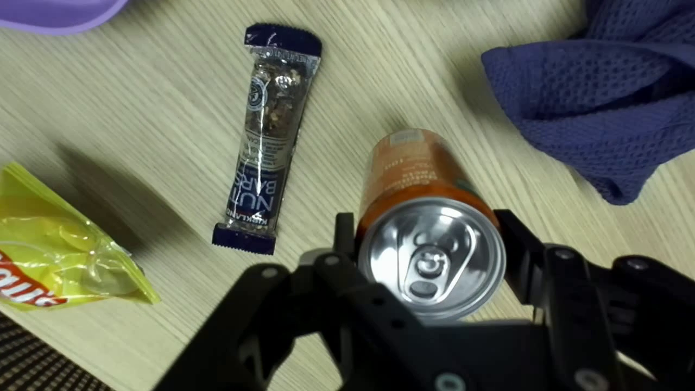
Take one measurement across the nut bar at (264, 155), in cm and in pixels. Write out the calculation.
True size ≈ 15.8 cm
Edge pixels: (249, 252), (286, 25)
Apparent size = √((286 - 249)² + (252 - 25)²) = 230 px
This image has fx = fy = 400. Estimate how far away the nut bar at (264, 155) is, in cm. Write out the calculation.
Distance from the camera = focal length × true size / apparent size = 400 × 15.8 / 230 = 27.5 cm
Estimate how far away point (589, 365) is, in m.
0.071
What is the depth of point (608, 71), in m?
0.202
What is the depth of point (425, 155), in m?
0.175
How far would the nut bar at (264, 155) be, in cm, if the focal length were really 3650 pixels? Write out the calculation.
Distance from the camera = focal length × true size / apparent size = 3650 × 15.8 / 230 = 250.7 cm
